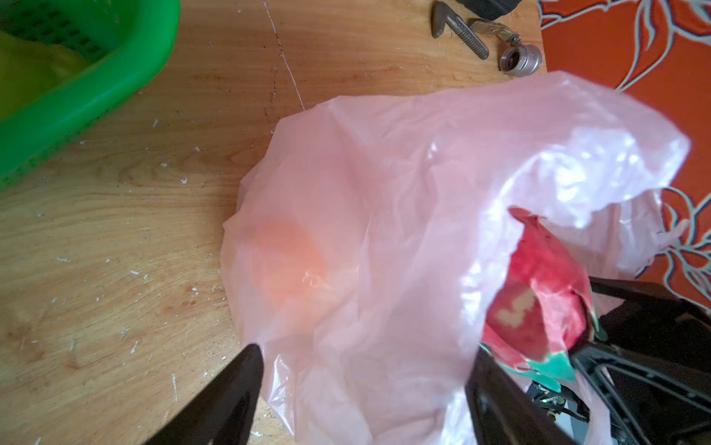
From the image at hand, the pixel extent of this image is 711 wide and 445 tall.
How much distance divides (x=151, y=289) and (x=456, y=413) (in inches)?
8.94

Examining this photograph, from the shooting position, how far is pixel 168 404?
199 mm

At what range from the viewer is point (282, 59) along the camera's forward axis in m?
0.253

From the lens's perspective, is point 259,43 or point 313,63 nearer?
point 259,43

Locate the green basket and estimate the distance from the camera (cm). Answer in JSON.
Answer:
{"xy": [127, 77], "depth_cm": 12.0}

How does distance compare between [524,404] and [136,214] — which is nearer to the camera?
[524,404]

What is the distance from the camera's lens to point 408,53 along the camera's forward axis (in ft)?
1.103

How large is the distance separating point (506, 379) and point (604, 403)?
175mm

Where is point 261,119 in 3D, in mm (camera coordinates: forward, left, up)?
(241, 96, 86)

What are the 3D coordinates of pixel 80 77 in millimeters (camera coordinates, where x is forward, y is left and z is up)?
(113, 128, 58)

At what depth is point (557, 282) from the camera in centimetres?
14.3

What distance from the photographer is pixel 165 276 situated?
0.659 ft

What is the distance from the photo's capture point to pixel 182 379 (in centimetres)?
20.4

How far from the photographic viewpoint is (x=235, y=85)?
0.756 feet

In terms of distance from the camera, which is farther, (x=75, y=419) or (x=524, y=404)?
(x=75, y=419)

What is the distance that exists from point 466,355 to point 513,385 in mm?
14

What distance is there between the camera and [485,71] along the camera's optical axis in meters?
0.417
